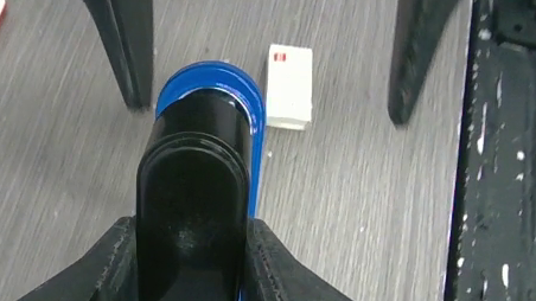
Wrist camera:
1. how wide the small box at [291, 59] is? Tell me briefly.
The small box at [291, 59] measures 30 millimetres across.
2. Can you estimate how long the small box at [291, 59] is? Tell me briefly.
Measured along its longest side, the small box at [291, 59] is about 59 millimetres.
